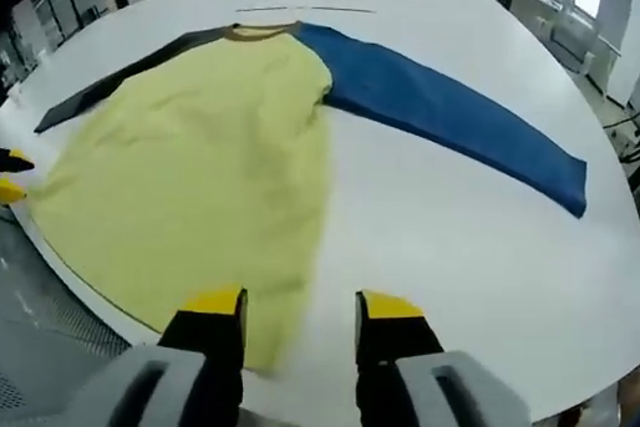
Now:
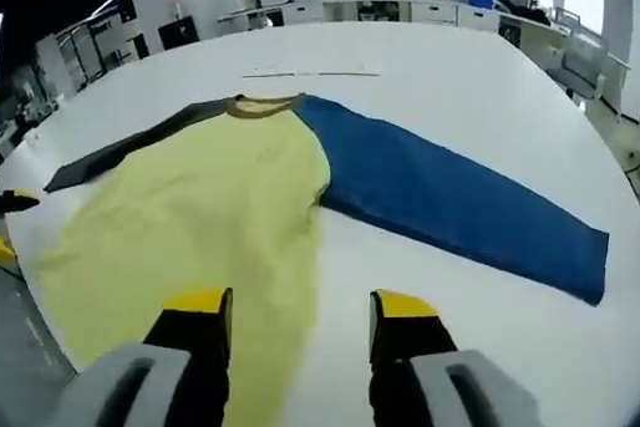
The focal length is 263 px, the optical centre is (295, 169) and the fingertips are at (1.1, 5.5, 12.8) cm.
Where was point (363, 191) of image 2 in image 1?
[364, 95]
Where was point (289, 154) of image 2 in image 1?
[290, 67]
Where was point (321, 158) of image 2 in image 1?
[322, 69]
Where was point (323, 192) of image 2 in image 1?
[325, 94]
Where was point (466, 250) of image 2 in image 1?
[461, 147]
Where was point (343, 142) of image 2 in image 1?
[341, 57]
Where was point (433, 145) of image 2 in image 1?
[426, 67]
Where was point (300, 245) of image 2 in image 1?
[308, 136]
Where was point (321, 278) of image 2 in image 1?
[331, 163]
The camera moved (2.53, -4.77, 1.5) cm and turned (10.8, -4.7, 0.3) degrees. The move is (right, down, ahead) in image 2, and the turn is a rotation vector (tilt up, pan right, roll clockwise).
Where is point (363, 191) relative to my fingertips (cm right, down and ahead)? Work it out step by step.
Match in image 1: (364, 95)
Lens distortion: too large to triangulate
Estimated depth ≈ 23.4 cm
Right of the camera ≈ 6.2 cm
Down from the camera ≈ 2.0 cm
Offset = (right, down, depth) - fingertips = (6.2, 2.0, 23.4) - (1.1, 5.5, 12.8) = (5.1, -3.5, 10.6) cm
Between the fingers? no
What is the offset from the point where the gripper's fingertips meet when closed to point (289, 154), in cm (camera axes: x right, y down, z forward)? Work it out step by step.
Match in image 1: (290, 67)
Lens distortion: too large to triangulate
Estimated depth ≈ 29.2 cm
Right of the camera = (x - centre x) · depth / focal length = (289 - 295) · 29.2 / 263 = -0.7 cm
Down from the camera = (y - centre y) · depth / focal length = (154 - 169) · 29.2 / 263 = -1.7 cm
Offset = (right, down, depth) - fingertips = (-0.7, -1.7, 29.2) - (1.1, 5.5, 12.8) = (-1.8, -7.2, 16.4) cm
Between the fingers? no
